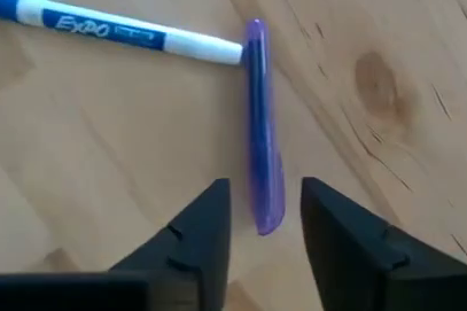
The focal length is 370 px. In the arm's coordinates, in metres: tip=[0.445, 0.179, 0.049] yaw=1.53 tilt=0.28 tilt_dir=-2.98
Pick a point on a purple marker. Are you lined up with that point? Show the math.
Purple marker: at (259, 123)
Where the gripper would land: (265, 163)
Offset right in the picture: about -0.003 m
Offset up in the picture: about 0.017 m
Picture right, in the arm's axes = (cos(yaw), sin(yaw)) = (cos(1.53), sin(1.53)) = (0.041, 0.999)
Picture up, in the arm's axes = (-sin(yaw), cos(yaw)) = (-0.999, 0.041)
Move = offset right * picture right + offset up * picture up = -0.003 * (0.041, 0.999) + 0.017 * (-0.999, 0.041) = (-0.017, -0.002) m
Target = tip + move = (0.445, 0.179) + (-0.017, -0.002) = (0.428, 0.177) m
Distance to move = sqrt((-0.017)^2 + (-0.002)^2) = 0.017 m
Lined up (within 0.02 m)? 0.017 < 0.02, so yes
